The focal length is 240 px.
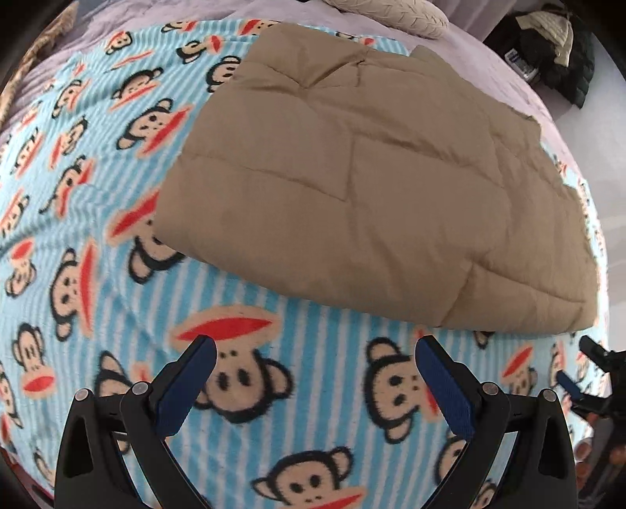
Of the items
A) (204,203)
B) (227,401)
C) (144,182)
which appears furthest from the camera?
(144,182)

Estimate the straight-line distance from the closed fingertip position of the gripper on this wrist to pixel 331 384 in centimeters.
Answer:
4.8

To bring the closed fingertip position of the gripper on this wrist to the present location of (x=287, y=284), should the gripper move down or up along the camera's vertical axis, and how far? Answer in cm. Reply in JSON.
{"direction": "up", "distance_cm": 2.6}

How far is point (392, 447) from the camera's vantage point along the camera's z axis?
0.138 metres

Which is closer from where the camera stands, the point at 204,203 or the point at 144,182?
the point at 204,203

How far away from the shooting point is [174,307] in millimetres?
142

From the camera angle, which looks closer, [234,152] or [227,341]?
[234,152]

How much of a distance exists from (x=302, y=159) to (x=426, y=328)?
0.149 metres

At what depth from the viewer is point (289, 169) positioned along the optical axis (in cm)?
12.7

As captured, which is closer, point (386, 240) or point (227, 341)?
point (386, 240)

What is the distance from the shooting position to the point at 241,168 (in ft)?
0.393

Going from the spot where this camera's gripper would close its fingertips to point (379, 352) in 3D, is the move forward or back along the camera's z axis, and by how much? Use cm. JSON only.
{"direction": "forward", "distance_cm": 2.9}

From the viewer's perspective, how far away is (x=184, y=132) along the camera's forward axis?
176 millimetres

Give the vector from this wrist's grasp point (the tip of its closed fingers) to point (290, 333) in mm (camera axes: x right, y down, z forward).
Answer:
(-16, 8, 24)

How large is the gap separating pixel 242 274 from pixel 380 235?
7.7 cm

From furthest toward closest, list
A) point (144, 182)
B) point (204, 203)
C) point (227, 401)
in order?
1. point (144, 182)
2. point (227, 401)
3. point (204, 203)

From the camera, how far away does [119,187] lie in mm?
148

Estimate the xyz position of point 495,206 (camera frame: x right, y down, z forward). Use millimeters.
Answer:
(120, -40, 125)

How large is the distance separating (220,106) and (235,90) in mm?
23

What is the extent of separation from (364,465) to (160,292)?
19.1cm

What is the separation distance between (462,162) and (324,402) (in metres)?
0.188

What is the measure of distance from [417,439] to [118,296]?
24.9 cm

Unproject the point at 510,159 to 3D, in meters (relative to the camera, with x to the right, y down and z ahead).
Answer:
(0.164, -0.091, 0.138)

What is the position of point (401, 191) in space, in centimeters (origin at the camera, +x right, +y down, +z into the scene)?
(4.8, -4.3, 12.6)

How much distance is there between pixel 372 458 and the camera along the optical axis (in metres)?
0.134

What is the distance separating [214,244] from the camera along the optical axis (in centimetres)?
11.6

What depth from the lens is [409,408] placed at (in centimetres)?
15.0
